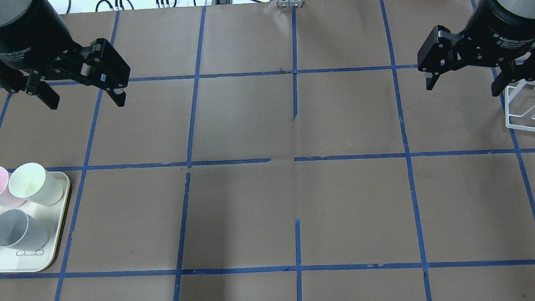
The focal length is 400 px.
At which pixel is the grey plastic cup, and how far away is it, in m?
(13, 228), 0.811 m
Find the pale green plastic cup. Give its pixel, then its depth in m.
(30, 181), 0.848 m
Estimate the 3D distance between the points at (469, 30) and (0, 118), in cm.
105.9
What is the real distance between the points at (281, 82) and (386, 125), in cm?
27.4
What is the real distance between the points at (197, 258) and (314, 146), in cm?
34.7
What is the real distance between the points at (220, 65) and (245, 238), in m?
0.450
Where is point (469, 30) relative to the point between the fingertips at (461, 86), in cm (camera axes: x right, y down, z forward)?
-3.9, -4.3, -11.0
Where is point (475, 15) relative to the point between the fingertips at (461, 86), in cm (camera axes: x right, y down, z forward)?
-4.0, -5.4, -12.5
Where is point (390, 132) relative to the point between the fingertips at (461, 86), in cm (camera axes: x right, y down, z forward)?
-1.6, 3.8, 33.4
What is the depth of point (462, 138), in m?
0.881
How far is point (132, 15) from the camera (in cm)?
109.2
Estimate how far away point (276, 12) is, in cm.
106.4
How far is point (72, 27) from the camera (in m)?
1.090
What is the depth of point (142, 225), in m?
0.836
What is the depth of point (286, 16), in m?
1.050
